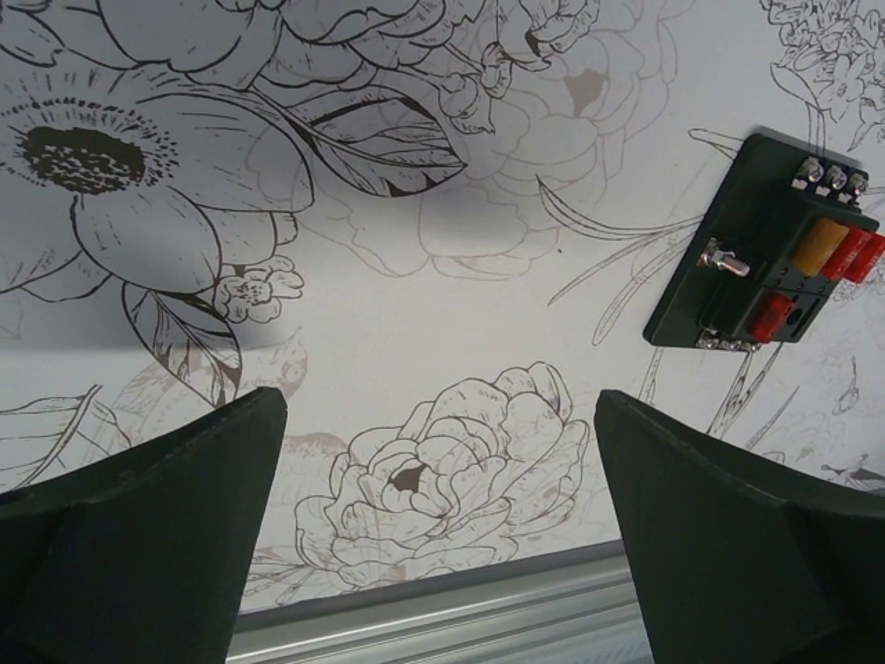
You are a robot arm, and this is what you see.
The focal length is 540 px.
Check whether the small red fuse at 772,314 lies right of the TCP. (yes/no)
yes
my fingertips and the tiny red fuse at 855,241, less than 8.9 centimeters apart? (yes/no)
no
Does the TCP fall short of the small red fuse at 772,314 after 9 centimeters along its heading? (yes/no)
no
